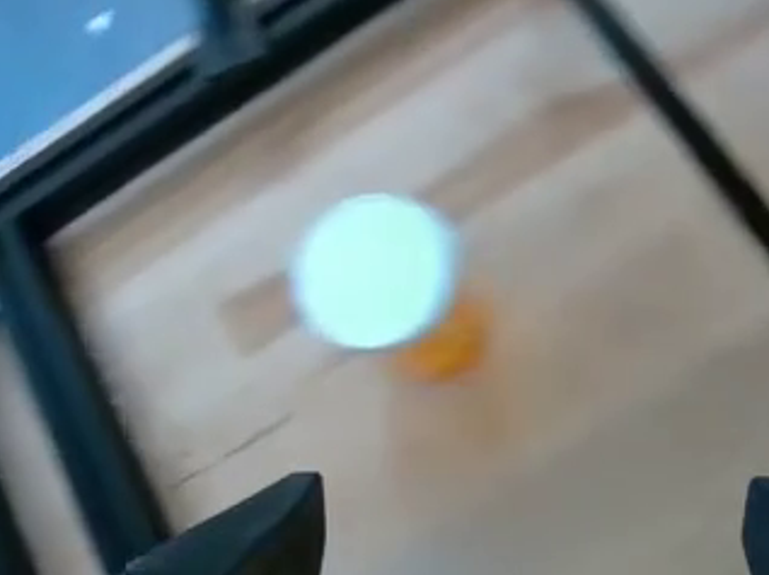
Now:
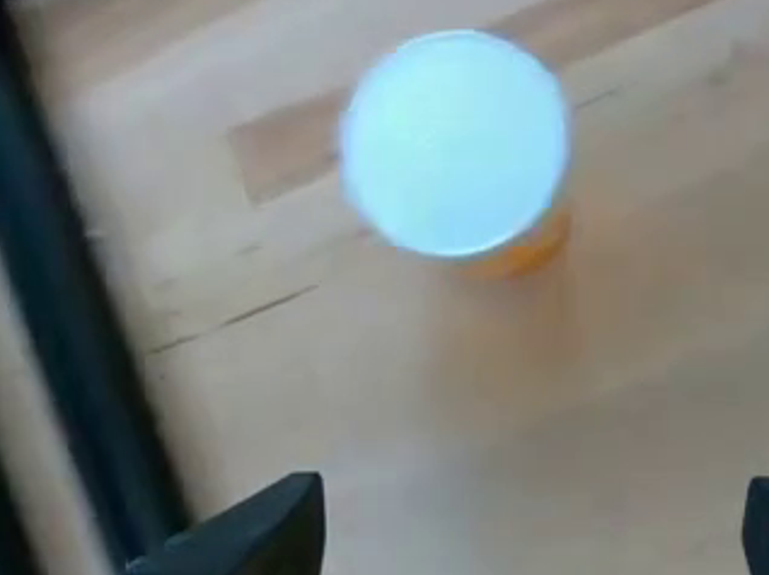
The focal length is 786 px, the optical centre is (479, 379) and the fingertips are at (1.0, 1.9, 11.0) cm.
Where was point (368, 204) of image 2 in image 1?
[319, 316]
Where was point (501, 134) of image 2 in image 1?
[409, 255]
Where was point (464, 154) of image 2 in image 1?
[384, 273]
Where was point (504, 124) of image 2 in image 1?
[405, 246]
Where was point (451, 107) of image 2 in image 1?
[372, 242]
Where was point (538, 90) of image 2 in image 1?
[430, 222]
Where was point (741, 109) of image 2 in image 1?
[600, 227]
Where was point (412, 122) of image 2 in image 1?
[344, 255]
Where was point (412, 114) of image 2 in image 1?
[344, 250]
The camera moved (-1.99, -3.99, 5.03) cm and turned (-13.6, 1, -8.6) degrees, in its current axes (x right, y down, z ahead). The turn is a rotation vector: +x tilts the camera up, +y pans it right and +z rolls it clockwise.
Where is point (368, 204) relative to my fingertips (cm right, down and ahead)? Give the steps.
Same point in image 1: (319, 316)
Lens distortion: small
Without the rotation = (319, 316) rotated by (13.6, -1, 8.6) degrees = (322, 95)
Disparity in y = 95 - 204 = -109 px
Pixels from centre = 95 - 379 = -284 px
Depth = (focal length · move down - pixels from centre · move ahead) / disparity = (786 · (-3.99) - (-284) · 5.03) / (-109) = (-3136.14 - (-1428.52)) / (-109) = -1707.62 / (-109) = 15.7 cm
Right of the camera = (x - centre x) · depth / focal length = (368 - 479) · 15.7 / 786 = -2.2 cm
Down from the camera = (y - centre y) · depth / focal length = (204 - 379) · 15.7 / 786 = -3.5 cm
Offset = (right, down, depth) - fingertips = (-2.2, -3.5, 15.7) - (1.0, 1.9, 11.0) = (-3.2, -5.4, 4.7) cm
Would the fingertips close on that exact spot? no
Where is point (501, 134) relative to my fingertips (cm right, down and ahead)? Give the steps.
Same point in image 1: (409, 255)
Lens distortion: small
Without the rotation = (409, 255) rotated by (13.6, -1, 8.6) degrees = (425, 42)
Disparity in y = 42 - 134 = -92 px
Pixels from centre = 42 - 379 = -337 px
Depth = (focal length · move down - pixels from centre · move ahead) / disparity = (786 · (-3.99) - (-337) · 5.03) / (-92) = (-3136.14 - (-1695.11)) / (-92) = -1441.03 / (-92) = 15.7 cm
Right of the camera = (x - centre x) · depth / focal length = (501 - 479) · 15.7 / 786 = 0.4 cm
Down from the camera = (y - centre y) · depth / focal length = (134 - 379) · 15.7 / 786 = -4.9 cm
Offset = (right, down, depth) - fingertips = (0.4, -4.9, 15.7) - (1.0, 1.9, 11.0) = (-0.6, -6.8, 4.7) cm
Would the fingertips close on that exact spot? no
